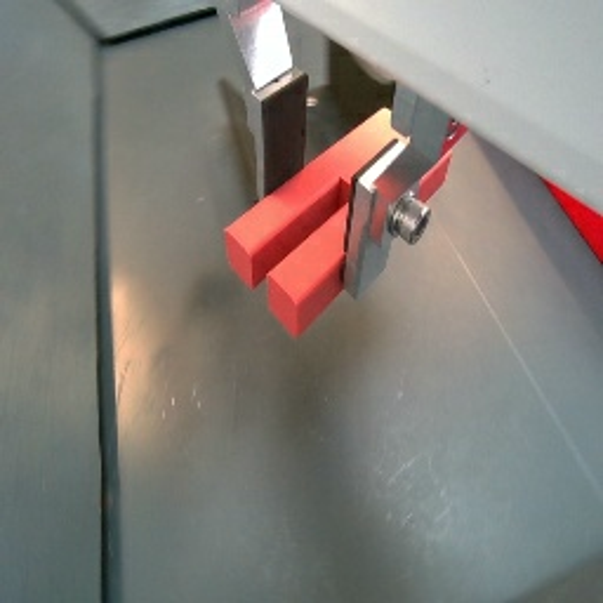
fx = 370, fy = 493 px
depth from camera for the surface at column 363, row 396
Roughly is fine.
221 mm.

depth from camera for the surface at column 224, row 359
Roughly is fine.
239 mm.

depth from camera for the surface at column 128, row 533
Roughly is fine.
196 mm.

